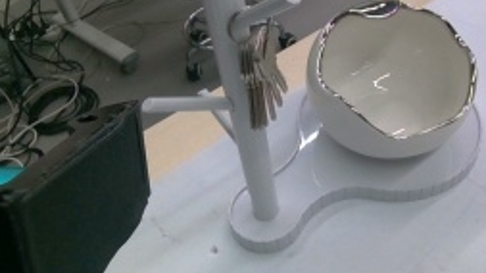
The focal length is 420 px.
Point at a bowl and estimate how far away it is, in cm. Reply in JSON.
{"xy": [392, 62], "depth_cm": 38.7}
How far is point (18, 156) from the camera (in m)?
1.231
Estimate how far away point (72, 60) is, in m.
1.579
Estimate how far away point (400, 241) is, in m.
0.314
